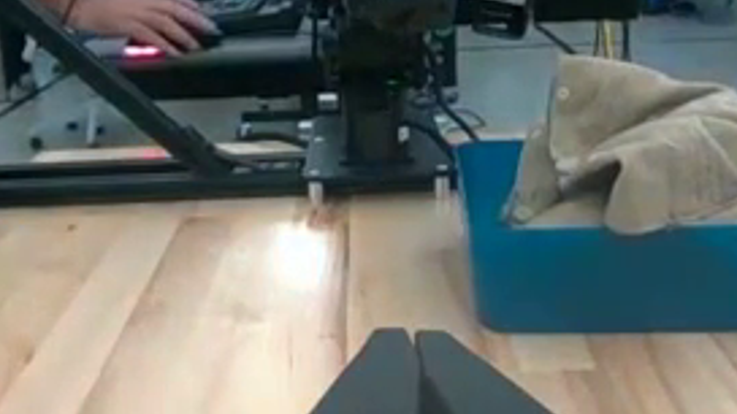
Is the separation between the spot at pixel (x=396, y=215) and the camera under 200 cm? (Y/N) Y.
Could you check which is nearer to the camera, the spot at pixel (x=109, y=393) or the spot at pixel (x=231, y=190)? spot at pixel (x=109, y=393)
Compare the spot at pixel (x=180, y=374) with the spot at pixel (x=429, y=212): which one is closer to the camera? spot at pixel (x=180, y=374)
For the spot at pixel (x=597, y=345) and the spot at pixel (x=223, y=285), which is farther from the camera? spot at pixel (x=223, y=285)
I need the actual distance from the spot at pixel (x=597, y=345) to the spot at pixel (x=429, y=212), not the on-screen one. Answer in centimetres. Round it. 24
